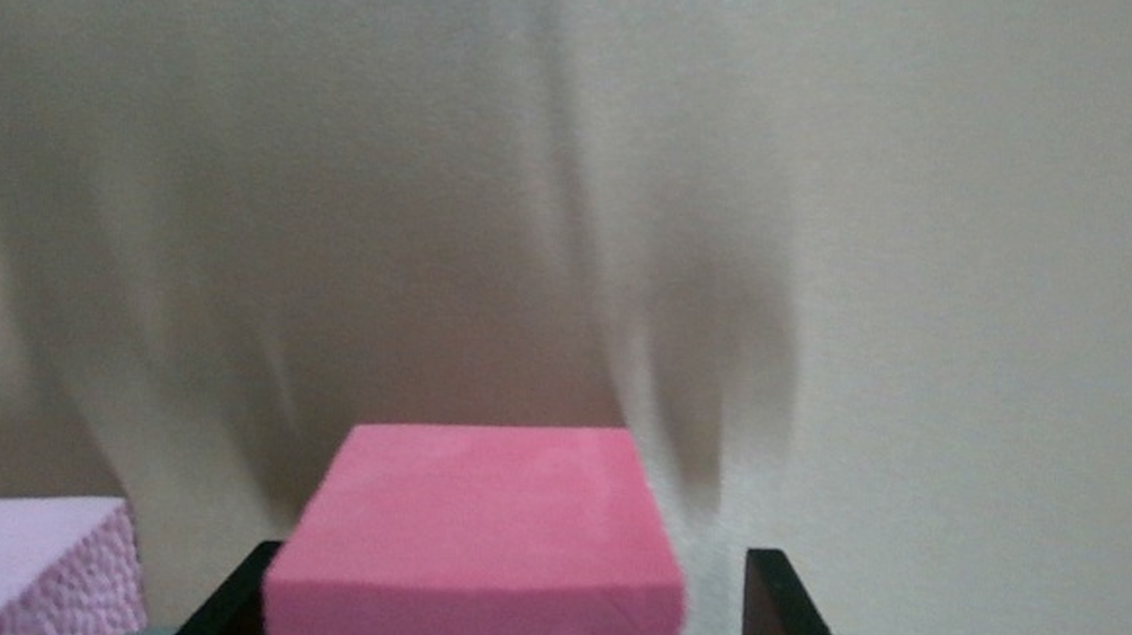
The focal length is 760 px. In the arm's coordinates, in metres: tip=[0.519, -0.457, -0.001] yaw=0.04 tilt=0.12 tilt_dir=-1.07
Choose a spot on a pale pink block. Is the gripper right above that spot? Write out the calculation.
Pale pink block: pixel (476, 581)
Going straight down, the gripper lands at: (523, 571)
Error right in the image: about -0.006 m
Error up in the image: about 0.032 m
Image right, in the arm's axes = (cos(yaw), sin(yaw)) = (cos(0.04), sin(0.04)) = (0.999, 0.040)
Image up, in the arm's axes = (-sin(yaw), cos(yaw)) = (-0.040, 0.999)
Move = error right * image right + error up * image up = -0.006 * (0.999, 0.040) + 0.032 * (-0.040, 0.999) = (-0.007, 0.032) m
New position = tip + move = (0.519, -0.457) + (-0.007, 0.032) = (0.512, -0.425) m
Length of the move = sqrt((-0.007)^2 + 0.032^2) = 0.033 m
Lined up (within 0.02 m)? 0.033 >= 0.02, so no
